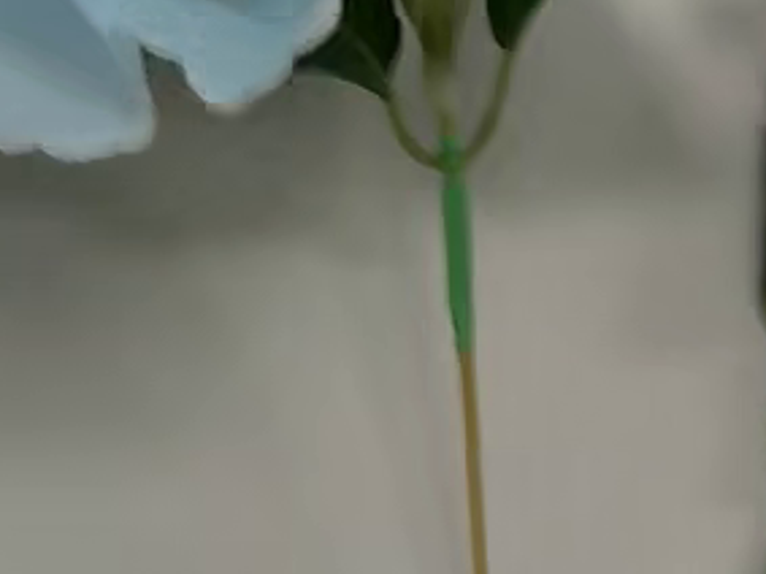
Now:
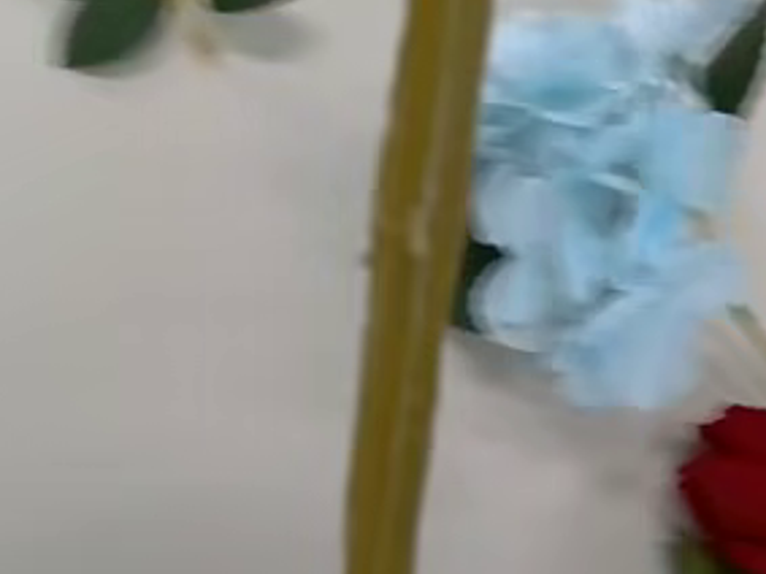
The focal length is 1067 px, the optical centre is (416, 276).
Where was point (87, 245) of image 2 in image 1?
out of view
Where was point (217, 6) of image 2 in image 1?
out of view
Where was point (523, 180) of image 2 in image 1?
out of view
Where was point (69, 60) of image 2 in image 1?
out of view
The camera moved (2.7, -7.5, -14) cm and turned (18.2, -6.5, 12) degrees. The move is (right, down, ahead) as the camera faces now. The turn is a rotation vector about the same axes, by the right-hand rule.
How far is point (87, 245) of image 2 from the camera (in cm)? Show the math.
Same point in image 1: out of view, so can't triangulate
Depth by eye ≈ 35.2 cm
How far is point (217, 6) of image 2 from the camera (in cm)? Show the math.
Same point in image 1: out of view, so can't triangulate
Depth by eye ≈ 38.7 cm
